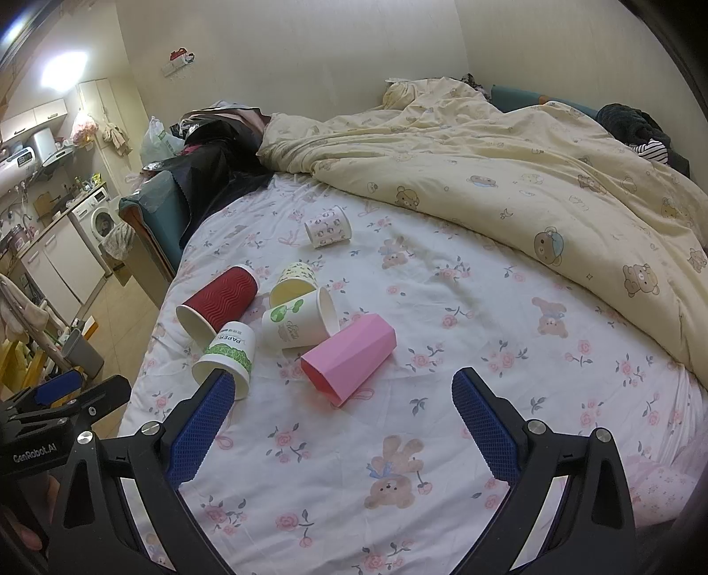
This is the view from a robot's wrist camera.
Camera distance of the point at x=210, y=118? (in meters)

about 0.963 m

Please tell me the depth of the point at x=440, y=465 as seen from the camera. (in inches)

about 8.0 in

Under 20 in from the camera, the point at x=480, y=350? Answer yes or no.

yes

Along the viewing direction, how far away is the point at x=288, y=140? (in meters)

about 0.908 m

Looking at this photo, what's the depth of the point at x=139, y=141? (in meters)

about 2.239 m

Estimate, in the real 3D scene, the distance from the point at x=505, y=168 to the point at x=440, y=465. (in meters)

about 0.544 m

